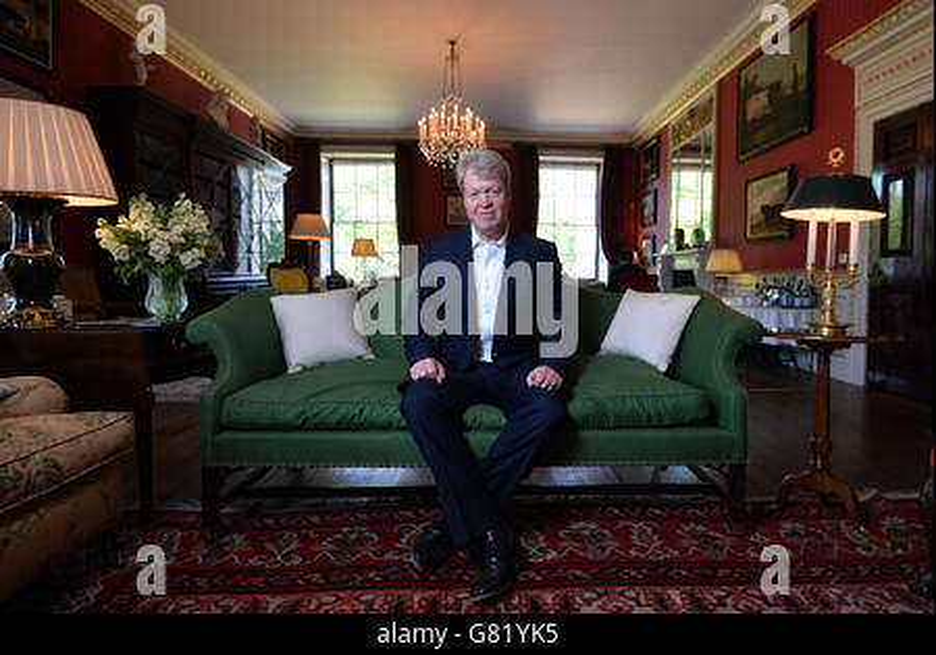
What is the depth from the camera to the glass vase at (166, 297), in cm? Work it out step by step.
Edges: (166, 275), (166, 322)
Physical span parallel to the image plane ≈ 18.5 cm
Span in the image = 322 − 275 = 47 px
Focal length ≈ 540 px
Depth = focal length × physical span / span in the image = 540 × 18.5 / 47 = 212.6 cm
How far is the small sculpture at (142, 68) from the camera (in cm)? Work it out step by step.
Edges: (133, 49), (139, 87)
Physical span parallel to the image plane ≈ 32.7 cm
Span in the image = √((139 − 133)² + (87 − 49)²) = 38 px
Depth = focal length × physical span / span in the image = 540 × 32.7 / 38 = 464.7 cm
